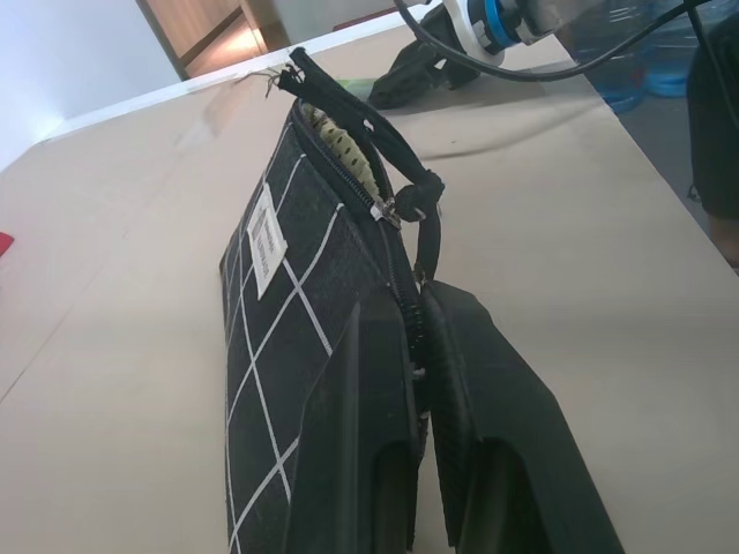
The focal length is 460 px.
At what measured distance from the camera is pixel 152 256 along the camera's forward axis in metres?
0.39

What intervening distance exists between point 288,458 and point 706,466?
141mm

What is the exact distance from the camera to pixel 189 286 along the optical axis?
33.6cm

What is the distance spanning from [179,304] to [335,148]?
227 mm

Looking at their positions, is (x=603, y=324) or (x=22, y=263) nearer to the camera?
(x=603, y=324)

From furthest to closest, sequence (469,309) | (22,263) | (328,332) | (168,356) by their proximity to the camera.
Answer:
(22,263), (168,356), (328,332), (469,309)

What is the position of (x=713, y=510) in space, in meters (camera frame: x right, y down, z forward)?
(0.111, 0.075, 0.145)

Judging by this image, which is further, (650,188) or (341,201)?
(650,188)

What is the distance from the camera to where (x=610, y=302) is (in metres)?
0.21

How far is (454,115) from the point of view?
37.5 cm

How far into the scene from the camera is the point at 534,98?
0.35 m

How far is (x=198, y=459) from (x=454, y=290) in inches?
7.35

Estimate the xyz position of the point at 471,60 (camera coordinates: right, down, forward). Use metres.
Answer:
(0.071, -0.153, 0.316)

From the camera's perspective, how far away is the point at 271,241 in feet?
0.63

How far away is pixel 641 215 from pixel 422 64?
214mm

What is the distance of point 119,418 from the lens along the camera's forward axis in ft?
0.86

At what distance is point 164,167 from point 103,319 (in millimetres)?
241

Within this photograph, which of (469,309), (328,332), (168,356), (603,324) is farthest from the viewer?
(168,356)

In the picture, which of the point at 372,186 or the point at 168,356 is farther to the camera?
the point at 168,356

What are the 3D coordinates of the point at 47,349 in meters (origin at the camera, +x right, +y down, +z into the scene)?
(-0.247, 0.055, 0.345)

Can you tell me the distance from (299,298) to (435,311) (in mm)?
83

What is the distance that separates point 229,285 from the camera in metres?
0.26

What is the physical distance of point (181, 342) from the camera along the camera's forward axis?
0.29m
